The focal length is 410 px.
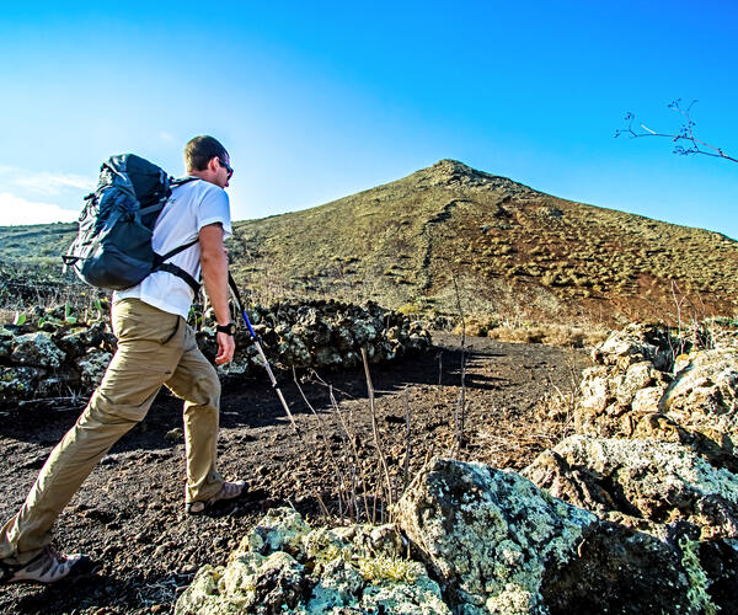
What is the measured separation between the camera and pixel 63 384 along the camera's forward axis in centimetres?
404

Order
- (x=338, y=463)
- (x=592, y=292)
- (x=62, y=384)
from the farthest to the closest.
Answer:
(x=592, y=292) > (x=62, y=384) > (x=338, y=463)

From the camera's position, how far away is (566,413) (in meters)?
3.34

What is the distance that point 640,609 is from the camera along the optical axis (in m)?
1.13

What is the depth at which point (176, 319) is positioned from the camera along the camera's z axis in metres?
1.93

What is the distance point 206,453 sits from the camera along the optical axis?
2.22m

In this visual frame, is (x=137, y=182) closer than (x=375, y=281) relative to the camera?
Yes

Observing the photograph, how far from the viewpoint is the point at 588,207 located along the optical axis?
157ft

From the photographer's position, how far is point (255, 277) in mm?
25266

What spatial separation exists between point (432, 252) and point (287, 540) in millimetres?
34660

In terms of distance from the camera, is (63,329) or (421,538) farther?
(63,329)

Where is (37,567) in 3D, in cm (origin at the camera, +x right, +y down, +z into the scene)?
(-132, 103, 164)

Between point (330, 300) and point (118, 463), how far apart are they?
4687mm

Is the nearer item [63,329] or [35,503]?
[35,503]

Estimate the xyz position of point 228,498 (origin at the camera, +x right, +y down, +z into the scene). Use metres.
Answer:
(-0.78, 1.06, 2.29)

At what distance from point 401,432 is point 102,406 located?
2193mm

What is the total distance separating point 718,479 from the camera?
151 cm

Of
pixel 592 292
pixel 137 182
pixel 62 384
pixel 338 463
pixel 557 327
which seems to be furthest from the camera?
pixel 592 292

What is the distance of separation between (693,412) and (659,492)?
705 millimetres

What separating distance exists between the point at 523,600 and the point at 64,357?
183 inches

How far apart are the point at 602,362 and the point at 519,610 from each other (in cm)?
294

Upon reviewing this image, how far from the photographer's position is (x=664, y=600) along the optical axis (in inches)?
45.2

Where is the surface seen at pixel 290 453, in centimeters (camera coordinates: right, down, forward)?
(-55, 103, 292)
